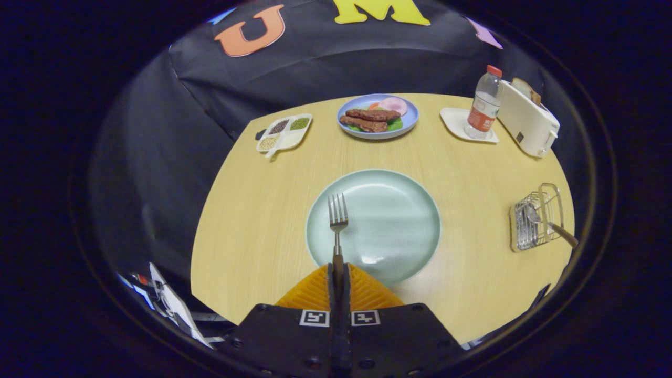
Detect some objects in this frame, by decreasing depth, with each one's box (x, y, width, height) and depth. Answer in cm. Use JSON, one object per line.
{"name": "white divided tray", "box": [256, 113, 56, 45], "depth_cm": 43.5}
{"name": "pink ham slice", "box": [379, 97, 29, 19], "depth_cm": 39.4}
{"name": "blue plate", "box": [337, 94, 82, 46], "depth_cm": 36.4}
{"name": "grilled brown meat", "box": [346, 109, 55, 13], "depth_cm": 35.6}
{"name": "grilled brown meat", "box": [340, 116, 47, 16], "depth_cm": 35.3}
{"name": "white divided tray", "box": [440, 108, 59, 36], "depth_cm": 33.5}
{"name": "light green plate", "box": [306, 170, 136, 116], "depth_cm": 25.4}

